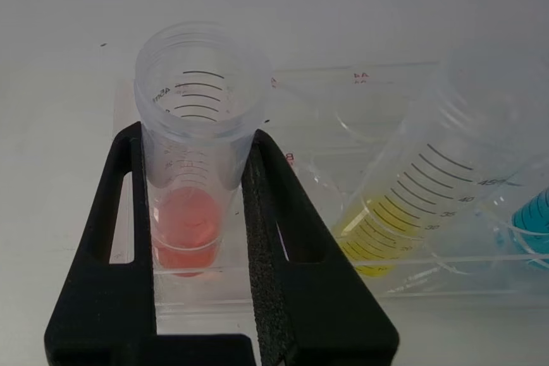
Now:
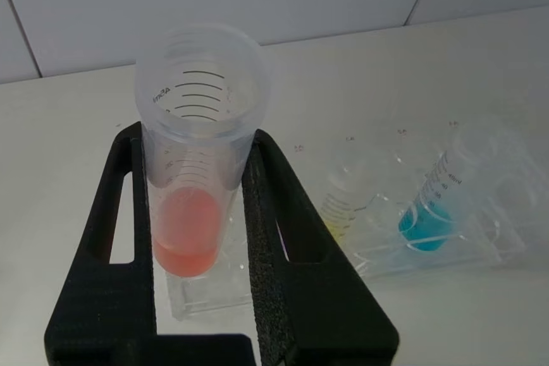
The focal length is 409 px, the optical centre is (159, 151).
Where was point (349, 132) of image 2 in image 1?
[423, 79]
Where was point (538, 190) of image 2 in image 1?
out of view
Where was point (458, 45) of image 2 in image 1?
out of view
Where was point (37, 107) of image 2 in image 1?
[1, 15]
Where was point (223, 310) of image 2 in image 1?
[213, 312]
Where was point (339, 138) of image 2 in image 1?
[409, 86]
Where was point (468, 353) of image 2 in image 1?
out of view
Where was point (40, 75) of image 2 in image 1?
out of view
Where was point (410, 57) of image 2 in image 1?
out of view
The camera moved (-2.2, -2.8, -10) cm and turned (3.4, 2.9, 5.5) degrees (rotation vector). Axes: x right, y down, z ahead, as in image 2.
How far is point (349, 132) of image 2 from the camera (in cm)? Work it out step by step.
Same point in image 1: (423, 79)
Lens distortion: small
Without the rotation = (423, 79) rotated by (-3.4, -2.9, -5.5) degrees = (386, 83)
Parallax in y = 83 - 132 = -49 px
Pixels from centre = 83 - 151 = -68 px
Depth = (focal length · move down - pixels from centre · move ahead) / parallax = (409 · (-2.8) - (-68) · (-10)) / (-49) = (-1145.2 - 680) / (-49) = -1825.2 / (-49) = 37.2 cm
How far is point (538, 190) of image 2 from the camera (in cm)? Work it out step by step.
Same point in image 1: out of view, so can't triangulate
Estimated depth ≈ 32.5 cm
